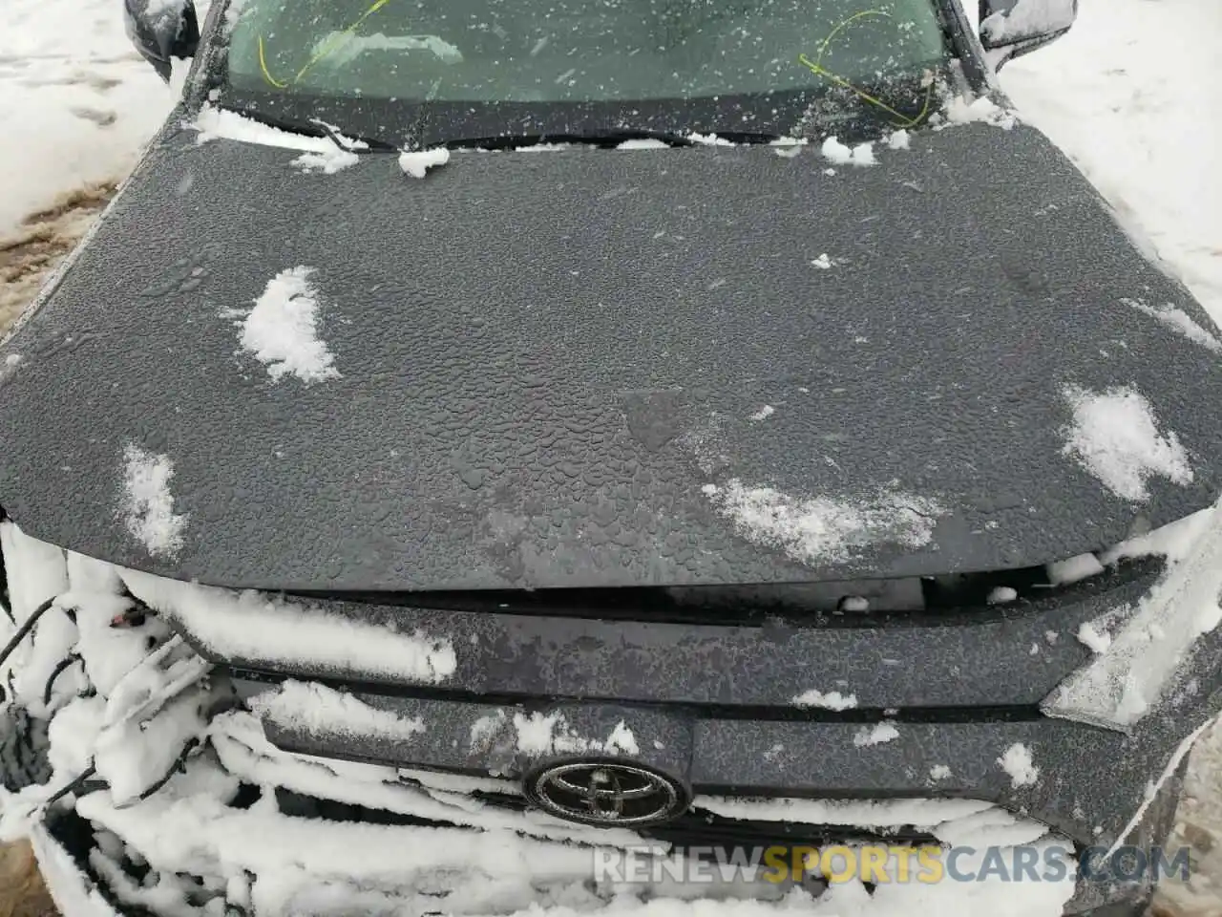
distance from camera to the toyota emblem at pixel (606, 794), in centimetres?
Around 142.5 cm.

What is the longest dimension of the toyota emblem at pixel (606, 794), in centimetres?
Probably 17.5 cm.

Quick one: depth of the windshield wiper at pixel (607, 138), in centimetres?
It's 192.0 cm away.

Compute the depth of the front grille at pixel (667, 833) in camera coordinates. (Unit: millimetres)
I'd say 1535 mm.

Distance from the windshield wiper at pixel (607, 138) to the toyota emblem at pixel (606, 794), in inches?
Estimated: 38.0 in.

